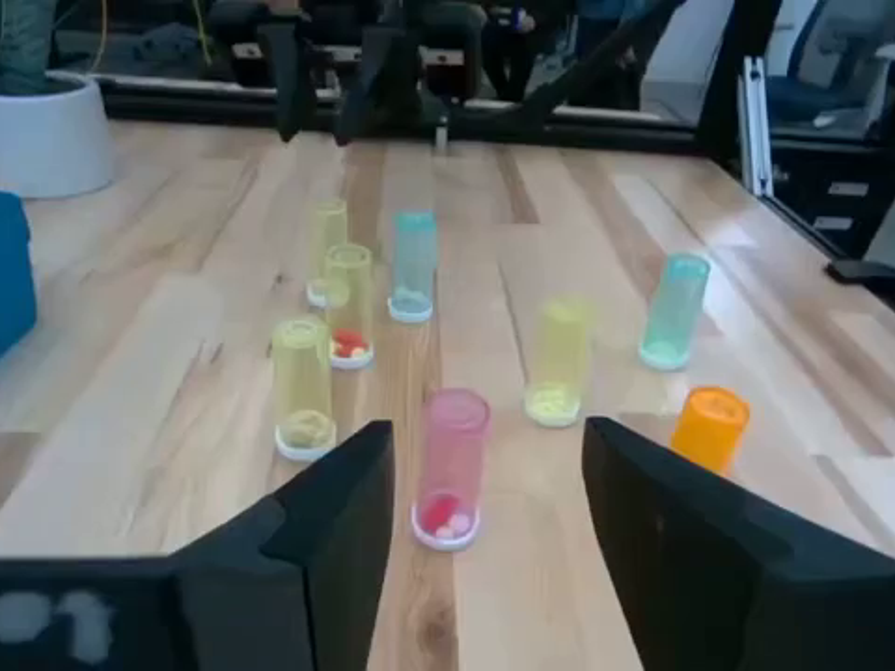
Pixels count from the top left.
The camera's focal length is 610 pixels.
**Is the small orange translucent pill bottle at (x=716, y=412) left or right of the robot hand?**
Right!

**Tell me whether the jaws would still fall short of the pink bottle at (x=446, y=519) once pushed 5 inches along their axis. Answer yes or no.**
no

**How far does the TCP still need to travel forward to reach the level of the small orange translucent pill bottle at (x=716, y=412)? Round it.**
It's 10 centimetres.

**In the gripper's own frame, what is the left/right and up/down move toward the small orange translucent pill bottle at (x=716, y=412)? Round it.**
The gripper should go 9 centimetres to the right and 4 centimetres down.

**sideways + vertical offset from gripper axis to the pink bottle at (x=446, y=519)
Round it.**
The in-plane displacement from the gripper axis to the pink bottle at (x=446, y=519) amounts to 1 centimetre to the left and 9 centimetres down.

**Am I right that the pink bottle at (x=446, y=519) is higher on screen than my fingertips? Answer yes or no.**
No.

